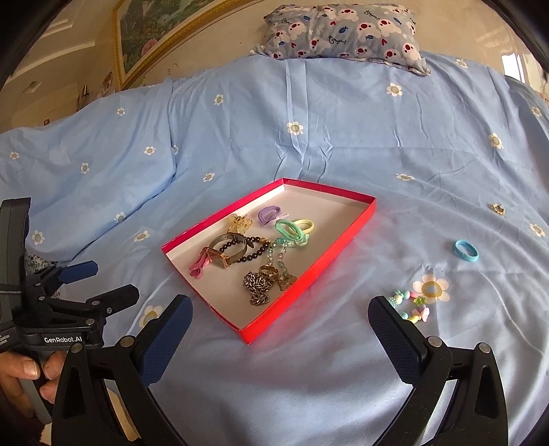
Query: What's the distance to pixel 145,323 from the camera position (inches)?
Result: Approx. 8.4 in
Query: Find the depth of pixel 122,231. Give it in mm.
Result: Approx. 511 mm
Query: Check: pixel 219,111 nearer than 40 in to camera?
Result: Yes
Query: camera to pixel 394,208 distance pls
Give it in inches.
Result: Approx. 12.2 in
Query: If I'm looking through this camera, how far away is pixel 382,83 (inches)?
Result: Approx. 17.0 in
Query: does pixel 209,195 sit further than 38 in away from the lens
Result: No
